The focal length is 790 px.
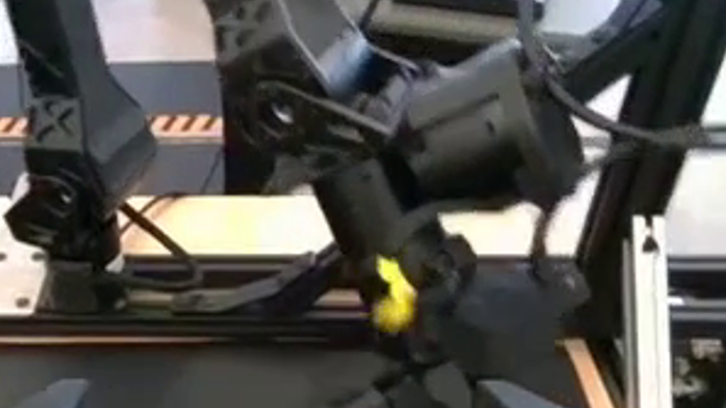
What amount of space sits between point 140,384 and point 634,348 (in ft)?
1.055

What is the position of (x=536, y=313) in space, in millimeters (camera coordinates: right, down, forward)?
(85, 57, 421)

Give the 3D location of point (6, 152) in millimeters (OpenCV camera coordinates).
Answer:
(-1073, -163, 2265)

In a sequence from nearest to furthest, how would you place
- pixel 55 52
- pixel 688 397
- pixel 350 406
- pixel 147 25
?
pixel 350 406 → pixel 55 52 → pixel 688 397 → pixel 147 25

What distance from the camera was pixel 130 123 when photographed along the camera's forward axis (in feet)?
1.683

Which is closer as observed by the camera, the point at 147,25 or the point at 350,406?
the point at 350,406

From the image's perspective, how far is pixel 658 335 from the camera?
0.533 metres

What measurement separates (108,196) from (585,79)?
0.295m

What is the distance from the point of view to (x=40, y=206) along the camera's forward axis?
502 mm

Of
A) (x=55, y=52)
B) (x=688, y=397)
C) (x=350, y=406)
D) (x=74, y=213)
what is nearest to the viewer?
(x=350, y=406)

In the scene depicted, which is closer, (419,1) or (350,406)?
(350,406)

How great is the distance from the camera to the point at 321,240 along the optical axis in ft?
2.189

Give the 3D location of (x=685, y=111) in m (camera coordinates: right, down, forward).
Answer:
(0.180, -0.051, 0.504)

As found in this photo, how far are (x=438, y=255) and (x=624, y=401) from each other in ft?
0.684

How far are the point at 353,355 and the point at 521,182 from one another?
0.702 ft

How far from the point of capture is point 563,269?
1.538ft

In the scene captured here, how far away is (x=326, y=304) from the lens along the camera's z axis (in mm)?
583

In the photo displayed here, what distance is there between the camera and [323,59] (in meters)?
0.405

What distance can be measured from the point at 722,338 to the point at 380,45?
1.597 feet

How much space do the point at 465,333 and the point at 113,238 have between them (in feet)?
0.866

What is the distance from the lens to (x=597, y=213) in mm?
557

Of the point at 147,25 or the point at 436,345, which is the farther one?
the point at 147,25

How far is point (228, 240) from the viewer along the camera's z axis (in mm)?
657
